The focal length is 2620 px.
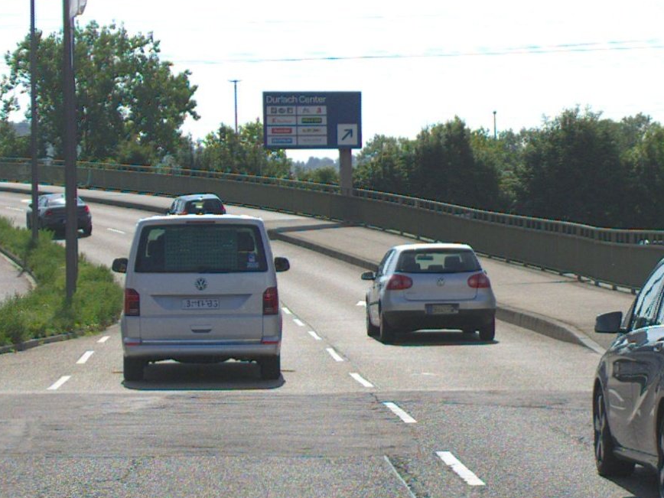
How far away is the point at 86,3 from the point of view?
54.4 metres

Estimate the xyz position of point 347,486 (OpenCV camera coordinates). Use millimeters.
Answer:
(100, 1473, 16354)

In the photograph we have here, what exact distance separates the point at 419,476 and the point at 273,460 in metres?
1.31

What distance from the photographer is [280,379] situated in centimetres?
2747

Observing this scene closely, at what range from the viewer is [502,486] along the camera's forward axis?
53.8ft

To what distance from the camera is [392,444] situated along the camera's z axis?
19588mm

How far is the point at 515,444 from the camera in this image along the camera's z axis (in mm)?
19393

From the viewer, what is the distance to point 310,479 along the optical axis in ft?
55.7

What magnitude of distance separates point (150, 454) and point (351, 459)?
1485mm

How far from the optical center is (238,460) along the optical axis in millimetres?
18159

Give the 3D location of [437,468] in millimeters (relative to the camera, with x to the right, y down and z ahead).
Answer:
(711, 1471, 17666)

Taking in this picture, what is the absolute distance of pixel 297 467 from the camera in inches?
704

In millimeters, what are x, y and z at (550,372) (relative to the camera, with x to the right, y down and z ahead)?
(2416, 1356, 28974)

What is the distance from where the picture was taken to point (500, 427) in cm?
2128

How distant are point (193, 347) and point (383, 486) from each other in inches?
518

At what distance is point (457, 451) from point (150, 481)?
307 cm
